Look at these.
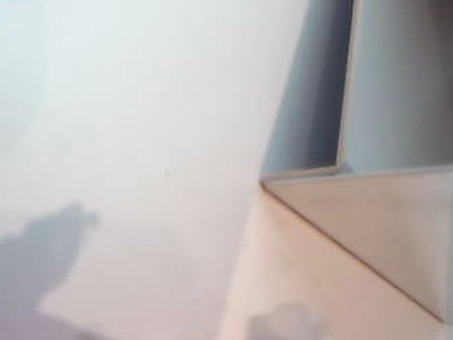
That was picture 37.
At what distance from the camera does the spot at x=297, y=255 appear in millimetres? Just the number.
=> 239
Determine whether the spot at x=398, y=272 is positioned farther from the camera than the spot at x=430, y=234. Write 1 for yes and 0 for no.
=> 1
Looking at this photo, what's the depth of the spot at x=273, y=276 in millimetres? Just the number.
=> 227
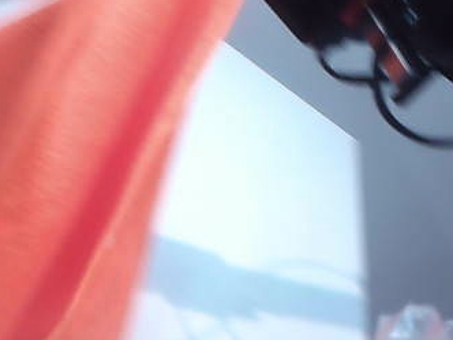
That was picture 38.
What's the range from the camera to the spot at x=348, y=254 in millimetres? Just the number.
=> 811
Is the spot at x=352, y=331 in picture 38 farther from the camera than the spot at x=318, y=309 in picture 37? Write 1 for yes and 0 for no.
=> 1
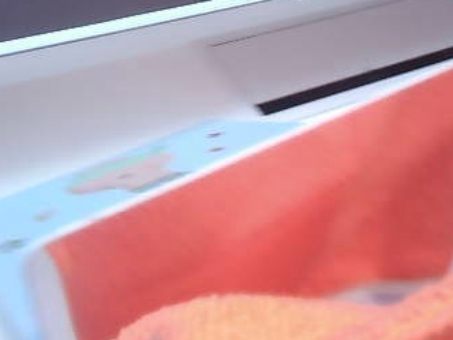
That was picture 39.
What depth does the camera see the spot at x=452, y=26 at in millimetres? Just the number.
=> 633
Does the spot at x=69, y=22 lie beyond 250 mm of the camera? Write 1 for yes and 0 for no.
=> 1
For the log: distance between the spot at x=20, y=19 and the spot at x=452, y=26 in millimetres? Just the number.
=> 425
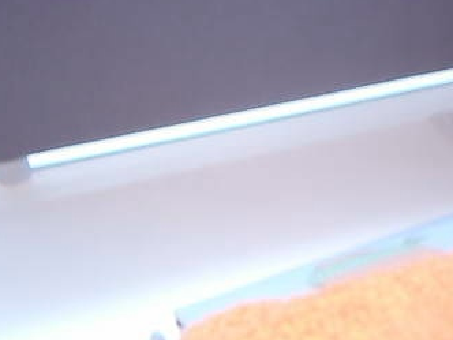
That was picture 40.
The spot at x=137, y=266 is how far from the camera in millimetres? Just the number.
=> 372
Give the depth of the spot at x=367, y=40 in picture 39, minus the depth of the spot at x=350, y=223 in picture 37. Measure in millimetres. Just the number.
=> 357
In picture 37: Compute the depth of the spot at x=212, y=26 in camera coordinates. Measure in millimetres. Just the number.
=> 199
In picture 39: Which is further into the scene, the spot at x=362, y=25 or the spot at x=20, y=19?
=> spot at x=362, y=25
